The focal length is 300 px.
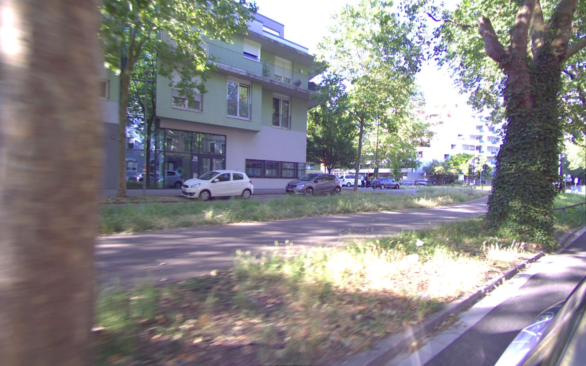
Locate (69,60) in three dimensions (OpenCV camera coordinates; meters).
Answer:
(-1.13, -0.59, 1.56)

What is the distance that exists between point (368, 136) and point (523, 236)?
149ft

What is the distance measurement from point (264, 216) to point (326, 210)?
238 centimetres

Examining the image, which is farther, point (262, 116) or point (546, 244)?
point (262, 116)

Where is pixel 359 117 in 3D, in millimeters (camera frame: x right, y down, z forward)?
(5860, -4978, 25277)

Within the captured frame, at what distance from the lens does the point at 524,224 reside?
7.06m

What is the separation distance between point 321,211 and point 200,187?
7501 mm

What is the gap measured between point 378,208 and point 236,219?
5962 mm

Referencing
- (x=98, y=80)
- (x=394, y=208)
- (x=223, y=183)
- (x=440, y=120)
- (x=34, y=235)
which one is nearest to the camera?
(x=98, y=80)

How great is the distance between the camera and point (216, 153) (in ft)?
78.8

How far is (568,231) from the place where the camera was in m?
8.56

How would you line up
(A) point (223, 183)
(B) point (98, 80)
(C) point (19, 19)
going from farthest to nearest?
(A) point (223, 183)
(B) point (98, 80)
(C) point (19, 19)

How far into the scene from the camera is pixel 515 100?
7437 mm

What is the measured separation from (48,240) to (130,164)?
4951cm

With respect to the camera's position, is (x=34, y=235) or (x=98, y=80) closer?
(x=98, y=80)

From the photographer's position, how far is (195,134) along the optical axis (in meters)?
23.4

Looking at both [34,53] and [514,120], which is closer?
[34,53]

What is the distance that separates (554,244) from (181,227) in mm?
8231

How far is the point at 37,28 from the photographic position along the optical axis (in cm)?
148

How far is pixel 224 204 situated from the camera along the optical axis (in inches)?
356

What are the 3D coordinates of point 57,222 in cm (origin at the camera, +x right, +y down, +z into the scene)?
(-417, 74, 545)

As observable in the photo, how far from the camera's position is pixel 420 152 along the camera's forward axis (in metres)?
78.3

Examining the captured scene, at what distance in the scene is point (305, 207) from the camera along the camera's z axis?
9.54 metres
